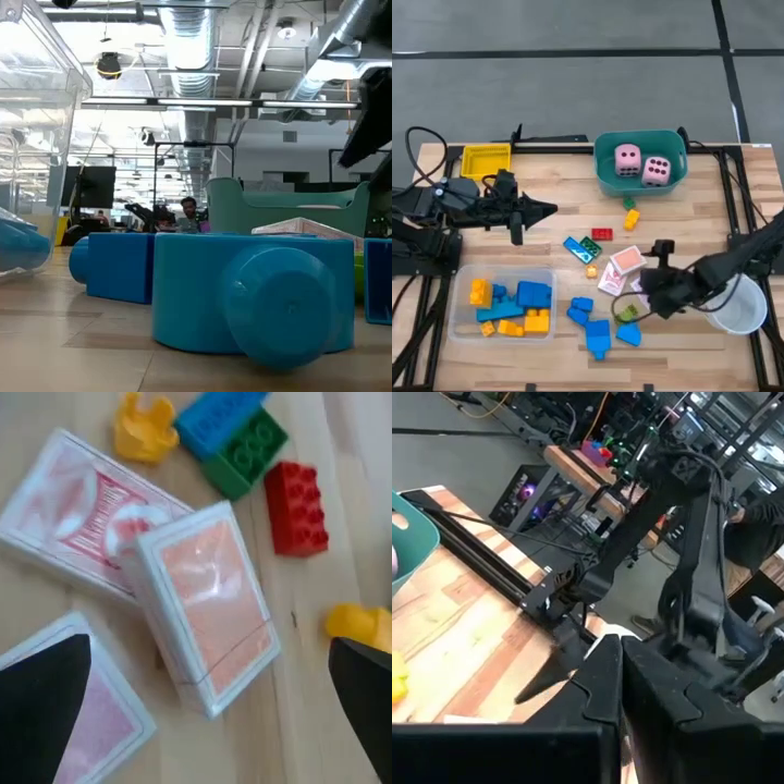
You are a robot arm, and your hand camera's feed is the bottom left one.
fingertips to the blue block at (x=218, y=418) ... 7.1 inches.
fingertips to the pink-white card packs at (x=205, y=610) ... 2.2 inches.
